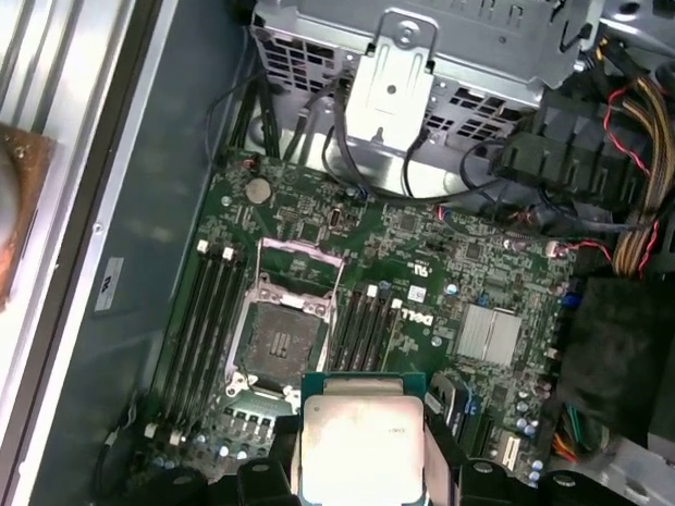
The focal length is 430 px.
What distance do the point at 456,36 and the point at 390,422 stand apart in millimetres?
242

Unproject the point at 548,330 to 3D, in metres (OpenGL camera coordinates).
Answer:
(0.173, -0.063, -0.351)

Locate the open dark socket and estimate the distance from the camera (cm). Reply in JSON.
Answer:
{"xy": [281, 340], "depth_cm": 34.3}

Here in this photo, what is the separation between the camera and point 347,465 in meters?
0.148

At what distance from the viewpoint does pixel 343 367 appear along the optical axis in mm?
343

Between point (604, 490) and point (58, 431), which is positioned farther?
point (58, 431)

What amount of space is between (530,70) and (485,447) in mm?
279

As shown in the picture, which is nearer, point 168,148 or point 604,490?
point 604,490

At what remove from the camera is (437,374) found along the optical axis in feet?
1.052

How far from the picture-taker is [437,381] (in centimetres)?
31.6

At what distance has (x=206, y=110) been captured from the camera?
30.6cm

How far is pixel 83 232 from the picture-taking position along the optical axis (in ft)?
0.646

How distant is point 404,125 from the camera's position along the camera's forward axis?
0.894 feet

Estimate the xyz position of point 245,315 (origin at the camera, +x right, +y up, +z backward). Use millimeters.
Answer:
(-73, -50, -344)

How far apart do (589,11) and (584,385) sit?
232mm

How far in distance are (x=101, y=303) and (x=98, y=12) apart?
0.288 meters

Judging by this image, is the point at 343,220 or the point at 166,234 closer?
the point at 166,234

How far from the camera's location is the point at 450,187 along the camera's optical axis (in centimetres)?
36.8

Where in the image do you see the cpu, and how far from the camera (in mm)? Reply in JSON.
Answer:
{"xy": [361, 441], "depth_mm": 148}
